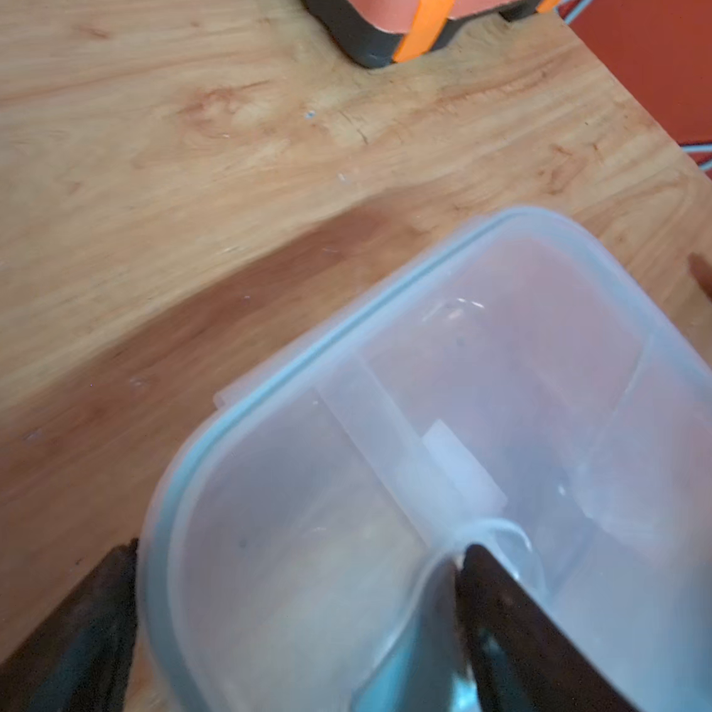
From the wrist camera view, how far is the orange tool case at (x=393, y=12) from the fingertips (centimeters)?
26.5

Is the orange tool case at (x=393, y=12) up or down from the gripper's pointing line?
up

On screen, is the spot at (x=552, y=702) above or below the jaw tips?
below

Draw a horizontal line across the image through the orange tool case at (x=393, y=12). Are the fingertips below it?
yes

